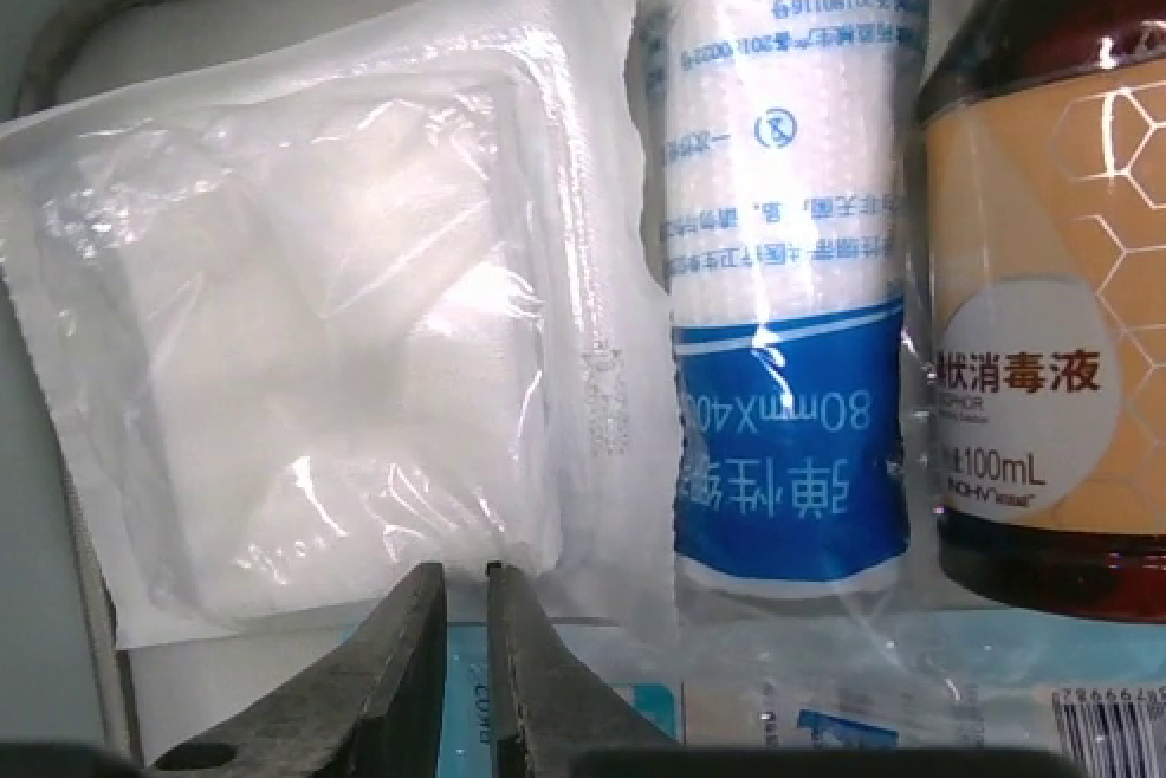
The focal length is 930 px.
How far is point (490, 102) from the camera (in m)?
0.130
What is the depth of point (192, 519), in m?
0.149
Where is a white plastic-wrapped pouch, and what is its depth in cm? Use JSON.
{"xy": [341, 303], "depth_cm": 13.7}
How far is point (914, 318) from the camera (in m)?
0.118
